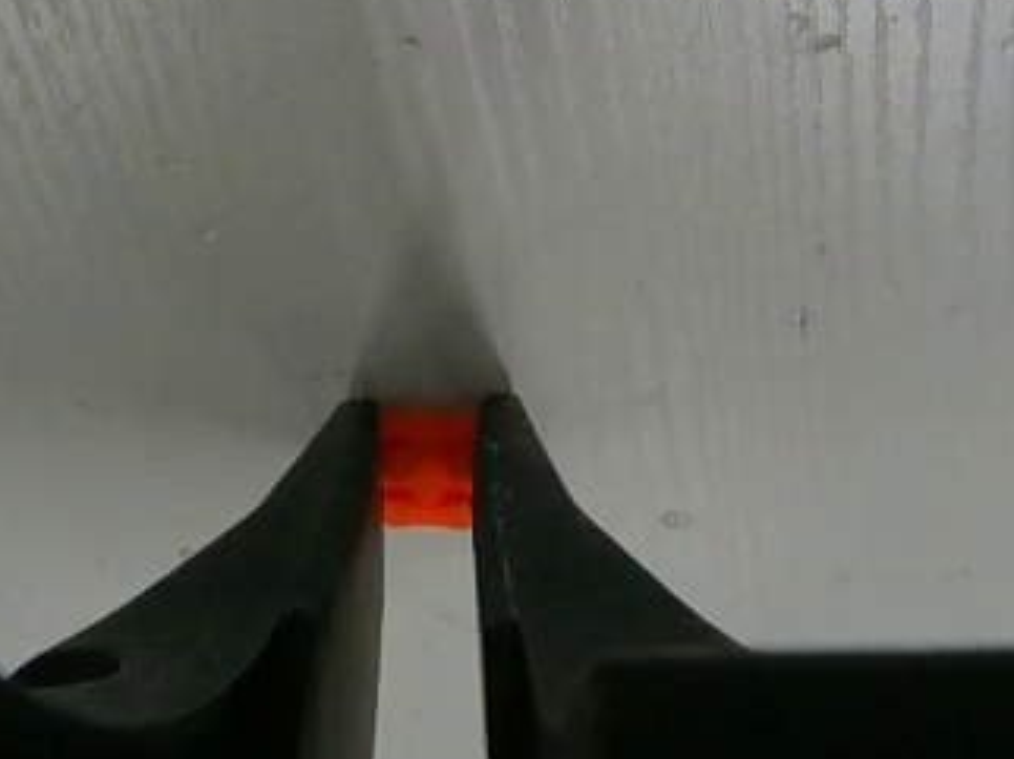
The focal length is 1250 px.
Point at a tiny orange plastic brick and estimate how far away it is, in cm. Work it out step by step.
Location: (426, 477)
Endpoints: (428, 407), (428, 527)
Apparent size = 527 − 407 = 120 px
True size ≈ 1.5 cm
Distance from the camera = focal length × true size / apparent size = 1250 × 1.5 / 120 = 15.6 cm
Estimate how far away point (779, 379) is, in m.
0.148
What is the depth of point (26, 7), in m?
0.118
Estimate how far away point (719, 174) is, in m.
0.131
